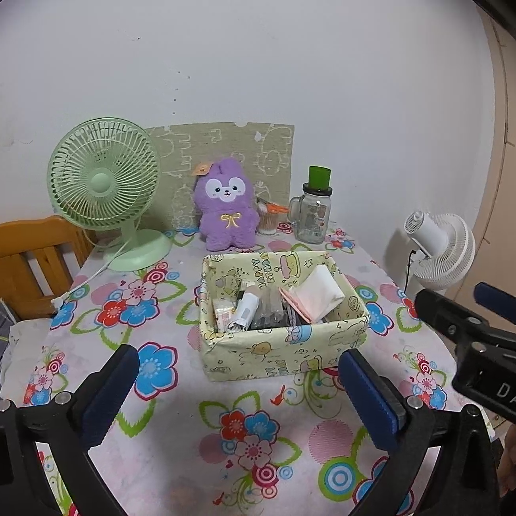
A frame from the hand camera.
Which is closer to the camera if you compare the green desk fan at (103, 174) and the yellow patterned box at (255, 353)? yellow patterned box
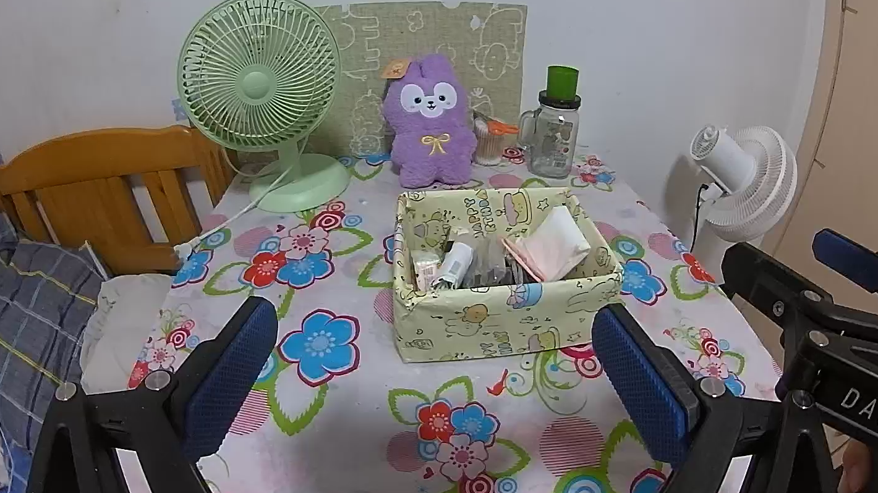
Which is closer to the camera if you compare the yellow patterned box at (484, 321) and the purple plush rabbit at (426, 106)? yellow patterned box
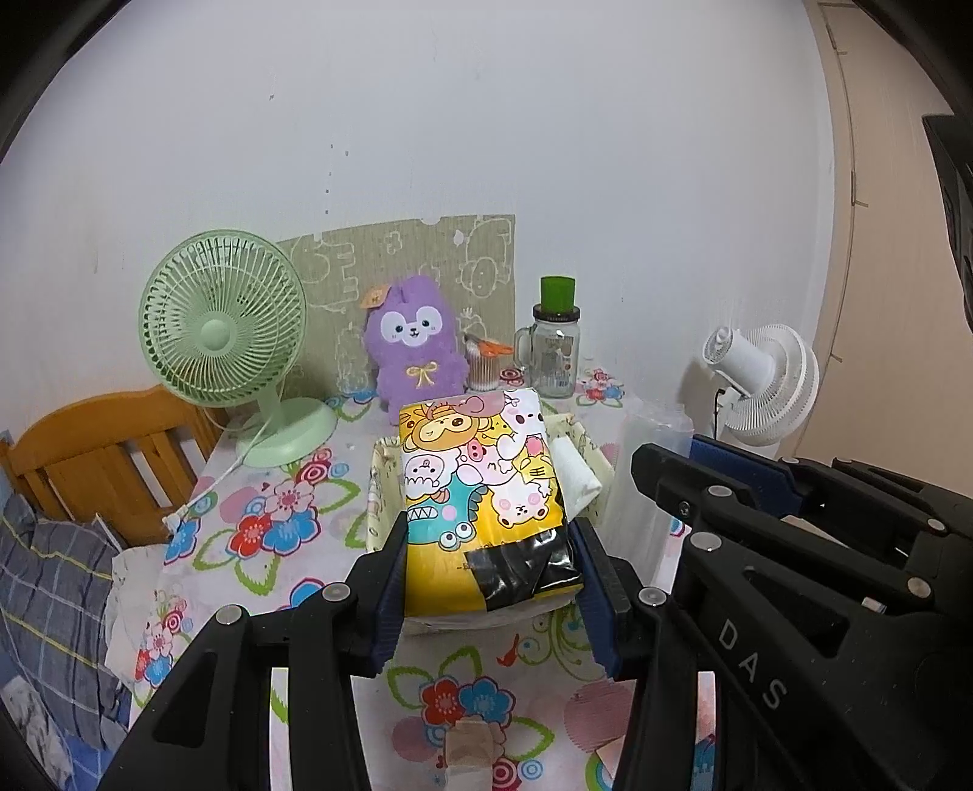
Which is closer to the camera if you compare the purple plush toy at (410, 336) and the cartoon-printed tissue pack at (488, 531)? cartoon-printed tissue pack
